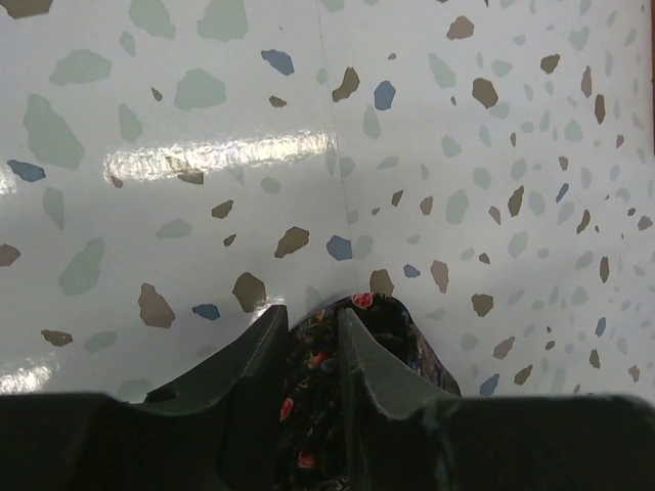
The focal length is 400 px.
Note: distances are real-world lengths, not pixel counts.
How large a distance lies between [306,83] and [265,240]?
0.248 ft

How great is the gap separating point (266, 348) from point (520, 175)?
216 millimetres

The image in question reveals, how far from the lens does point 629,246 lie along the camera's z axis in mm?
316

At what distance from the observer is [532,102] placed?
0.25 metres

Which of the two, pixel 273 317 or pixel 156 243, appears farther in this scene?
pixel 156 243

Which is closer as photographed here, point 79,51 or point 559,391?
point 79,51

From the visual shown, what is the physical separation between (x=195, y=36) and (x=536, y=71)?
20.7 cm

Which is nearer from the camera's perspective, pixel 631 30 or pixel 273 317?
pixel 273 317

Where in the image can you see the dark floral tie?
[312, 409]

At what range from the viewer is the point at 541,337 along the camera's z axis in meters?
0.28

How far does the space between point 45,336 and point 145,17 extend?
0.13 m

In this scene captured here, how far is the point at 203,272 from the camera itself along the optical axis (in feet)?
0.57

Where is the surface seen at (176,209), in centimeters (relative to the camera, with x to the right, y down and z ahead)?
(-6.6, -1.6, 16.5)

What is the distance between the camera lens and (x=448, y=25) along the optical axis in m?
0.22

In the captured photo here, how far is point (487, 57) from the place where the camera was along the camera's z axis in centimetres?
23.2

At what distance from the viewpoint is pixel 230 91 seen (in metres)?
0.17

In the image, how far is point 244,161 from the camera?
176 mm

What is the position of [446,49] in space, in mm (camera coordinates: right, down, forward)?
(62, -110, 218)
